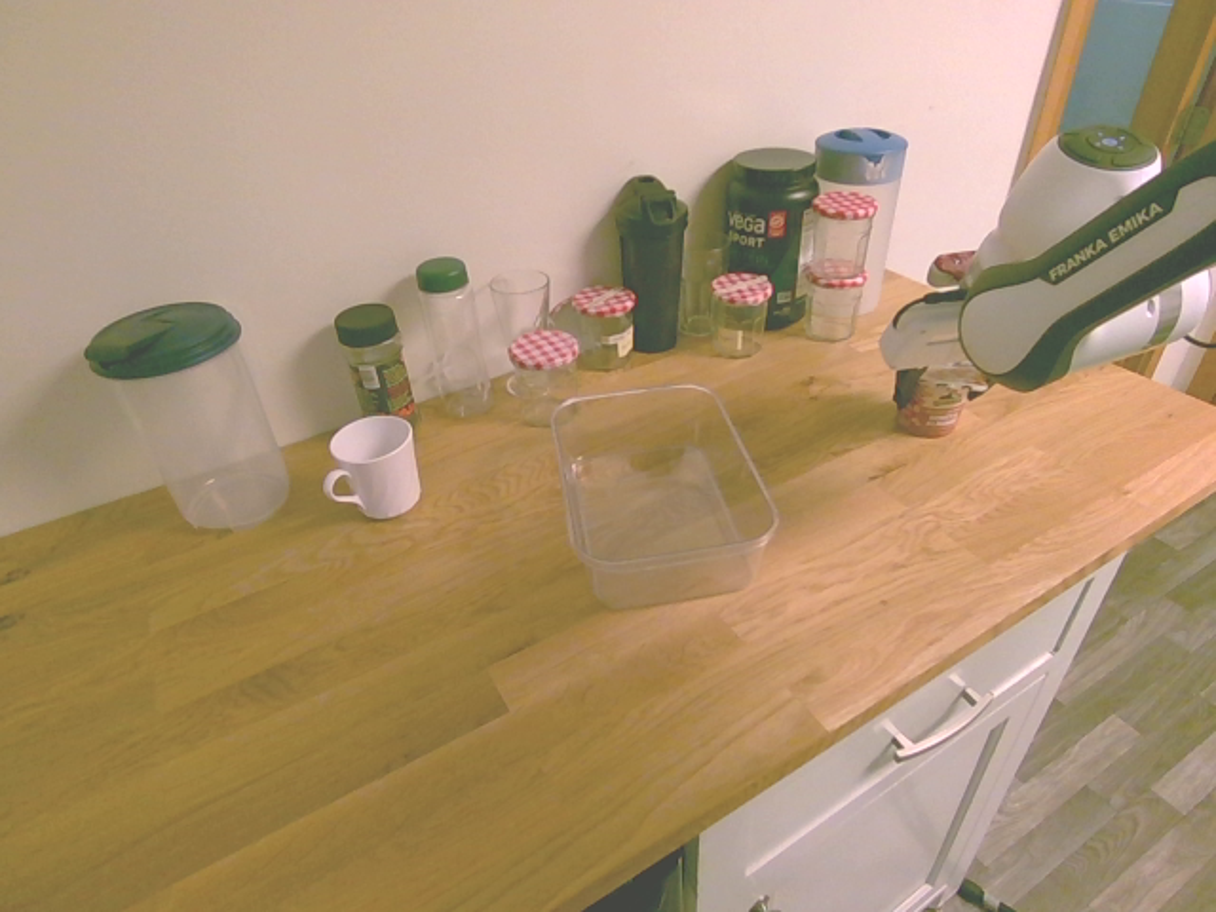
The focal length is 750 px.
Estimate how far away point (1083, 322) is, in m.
0.499
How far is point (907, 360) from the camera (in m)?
0.750
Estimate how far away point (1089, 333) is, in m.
0.530
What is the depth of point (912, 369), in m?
0.783
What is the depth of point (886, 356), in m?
0.755
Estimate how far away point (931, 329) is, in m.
0.710
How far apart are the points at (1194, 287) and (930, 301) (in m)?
0.198
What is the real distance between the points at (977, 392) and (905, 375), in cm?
10.7
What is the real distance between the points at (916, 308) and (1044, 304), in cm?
18.9
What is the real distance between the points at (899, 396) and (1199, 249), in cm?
42.6
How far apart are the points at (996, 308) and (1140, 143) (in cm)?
16.7
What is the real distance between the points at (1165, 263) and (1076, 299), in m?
0.059
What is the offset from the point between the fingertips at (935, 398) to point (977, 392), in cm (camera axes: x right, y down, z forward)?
4.1, -0.5, -1.4
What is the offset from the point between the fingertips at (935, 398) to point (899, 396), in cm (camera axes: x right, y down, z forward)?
-4.9, -0.1, -2.0
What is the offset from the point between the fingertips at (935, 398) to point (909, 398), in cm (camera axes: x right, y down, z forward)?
-4.4, 0.3, -3.3
